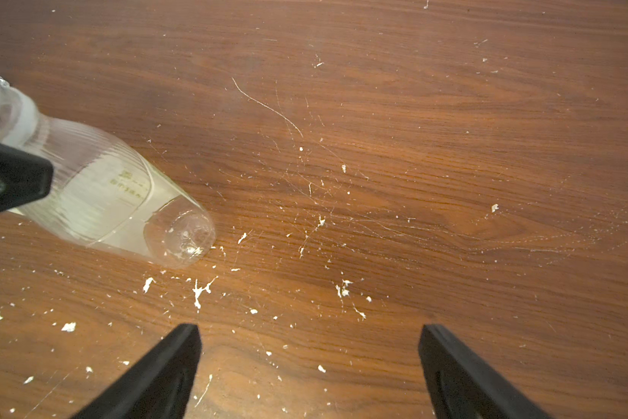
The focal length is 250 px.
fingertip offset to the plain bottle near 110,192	left 0.113 m, then up 0.021 m, then forward 0.072 m
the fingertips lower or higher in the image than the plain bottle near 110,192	lower
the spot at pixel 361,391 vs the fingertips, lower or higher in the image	lower
